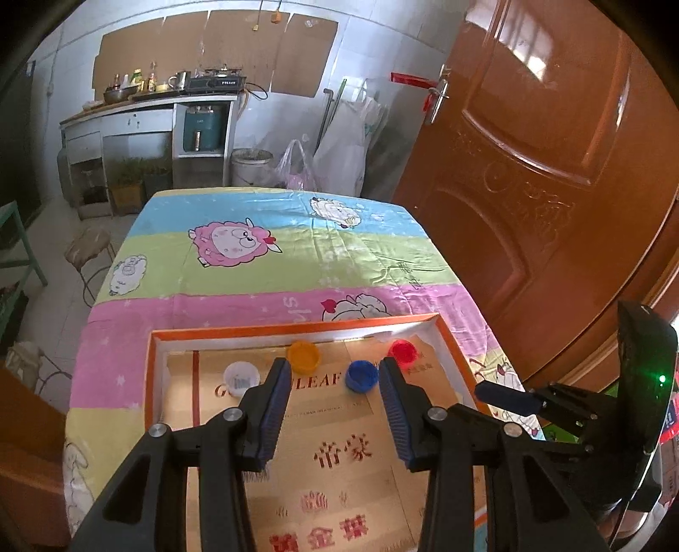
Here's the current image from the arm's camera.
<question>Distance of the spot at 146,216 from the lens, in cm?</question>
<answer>approx. 32.9 cm</answer>
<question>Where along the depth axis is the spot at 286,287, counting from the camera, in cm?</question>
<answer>approx. 30.2 cm</answer>
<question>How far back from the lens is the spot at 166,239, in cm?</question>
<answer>approx. 30.6 cm</answer>
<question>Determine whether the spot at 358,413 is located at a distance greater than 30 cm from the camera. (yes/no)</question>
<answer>no</answer>
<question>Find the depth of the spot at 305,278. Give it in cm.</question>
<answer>approx. 31.9 cm</answer>
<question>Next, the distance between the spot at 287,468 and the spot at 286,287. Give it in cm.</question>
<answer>approx. 19.8 cm</answer>
